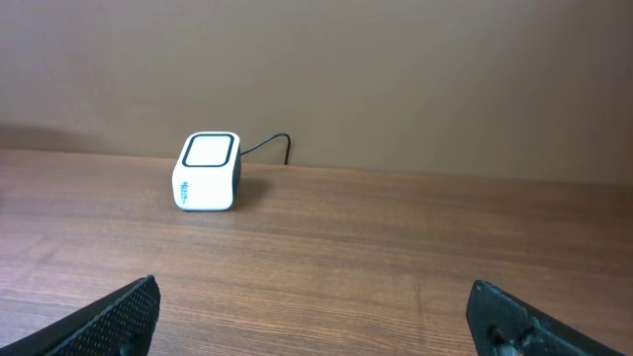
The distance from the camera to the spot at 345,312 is 317 mm.
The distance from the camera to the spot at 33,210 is 486 mm.
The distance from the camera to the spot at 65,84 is 641 mm.
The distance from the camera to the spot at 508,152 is 579 mm.
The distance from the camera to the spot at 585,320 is 311 mm.
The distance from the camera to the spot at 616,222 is 470 mm.
